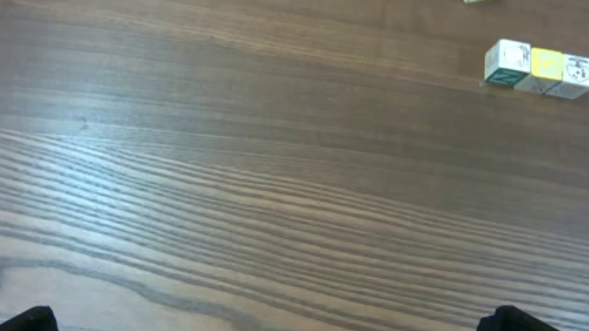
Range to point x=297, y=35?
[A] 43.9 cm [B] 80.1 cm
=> A
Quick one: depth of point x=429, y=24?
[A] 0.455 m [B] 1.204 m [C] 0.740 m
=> A
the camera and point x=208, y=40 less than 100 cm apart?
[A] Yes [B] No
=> A
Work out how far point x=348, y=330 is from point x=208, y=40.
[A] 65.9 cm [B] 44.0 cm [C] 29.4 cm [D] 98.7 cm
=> C
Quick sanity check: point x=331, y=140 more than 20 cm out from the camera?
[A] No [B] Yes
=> B
